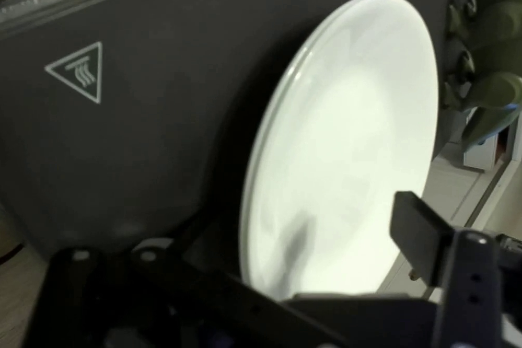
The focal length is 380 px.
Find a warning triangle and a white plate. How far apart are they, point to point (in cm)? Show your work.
Warning triangle: at (76, 69), depth ≈ 10.1 cm
White plate: at (343, 152), depth ≈ 19.9 cm
Difference across the image ≈ 10.0 cm
Depth difference = 19.9 − 10.1 = 9.8 cm
Total distance = √(difference across the image² + depth difference²) = √(10.0² + 9.8²) = 14.0 cm
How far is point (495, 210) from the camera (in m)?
1.634
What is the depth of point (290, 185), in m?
0.170
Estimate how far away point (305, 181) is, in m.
0.180
